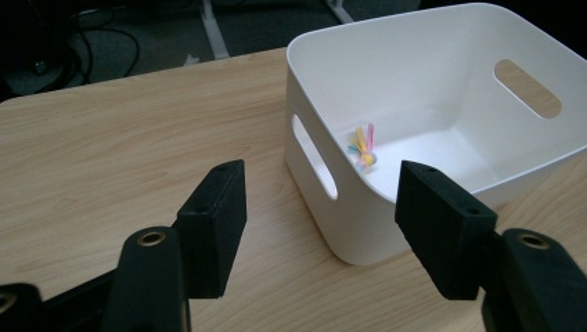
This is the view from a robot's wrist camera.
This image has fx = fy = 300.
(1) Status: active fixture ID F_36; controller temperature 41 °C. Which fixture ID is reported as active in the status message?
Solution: The active fixture ID is F_36.
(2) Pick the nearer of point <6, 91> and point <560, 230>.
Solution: point <560, 230>
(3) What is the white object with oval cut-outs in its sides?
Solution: A storage bin
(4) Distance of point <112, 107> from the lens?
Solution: 39.2 centimeters
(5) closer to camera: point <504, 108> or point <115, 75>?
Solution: point <504, 108>
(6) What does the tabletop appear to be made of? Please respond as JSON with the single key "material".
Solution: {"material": "wood or wood-effect laminate"}
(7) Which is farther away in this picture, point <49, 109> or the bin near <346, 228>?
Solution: point <49, 109>
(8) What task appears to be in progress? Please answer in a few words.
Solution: Possibly picking or placing a small colourful item
